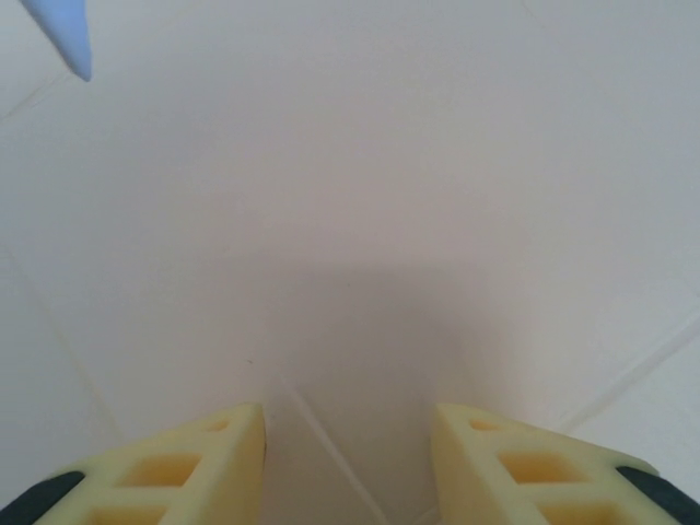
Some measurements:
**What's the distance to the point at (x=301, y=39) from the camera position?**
It's about 11.2 cm away.

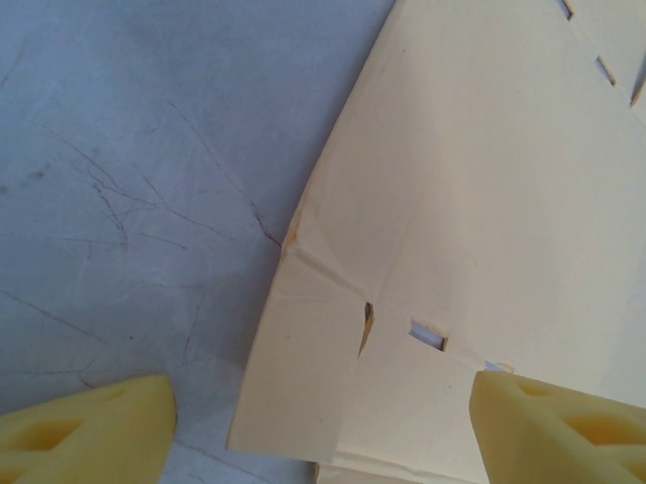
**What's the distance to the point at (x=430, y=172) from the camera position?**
It's about 12.6 cm away.

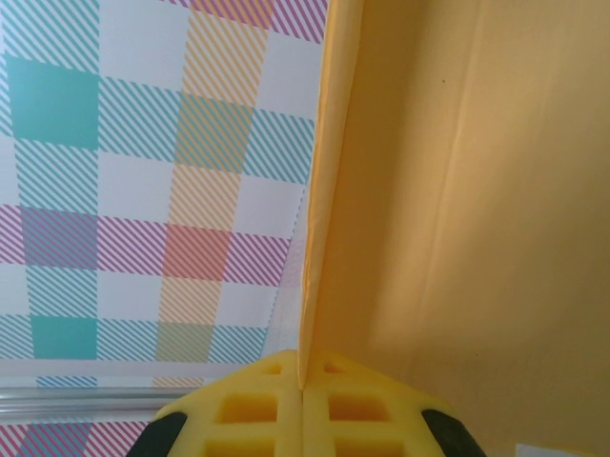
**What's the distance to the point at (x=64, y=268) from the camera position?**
It's about 51.2 cm away.

